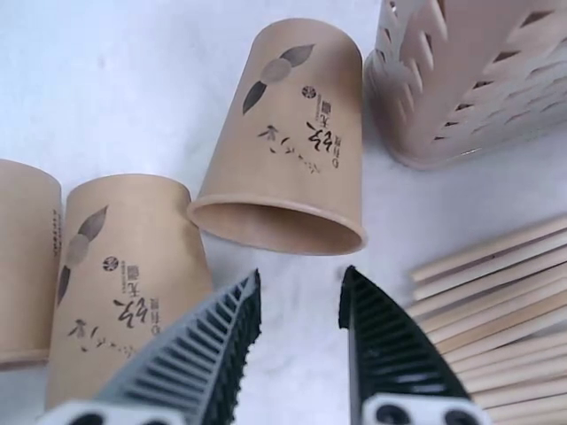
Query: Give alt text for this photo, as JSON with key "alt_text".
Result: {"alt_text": "A robot gripper with two dark ridged fingers above a pale surface with brown paper cups, thin wooden sticks and a perforated plastic container."}
Query: Any idea how wide the fallen cup located at (x=283, y=150) is? Give it in centimetres. Return JSON.
Result: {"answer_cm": 5.6}
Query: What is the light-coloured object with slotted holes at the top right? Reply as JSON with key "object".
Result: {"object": "plastic basket"}
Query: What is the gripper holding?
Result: Nothing
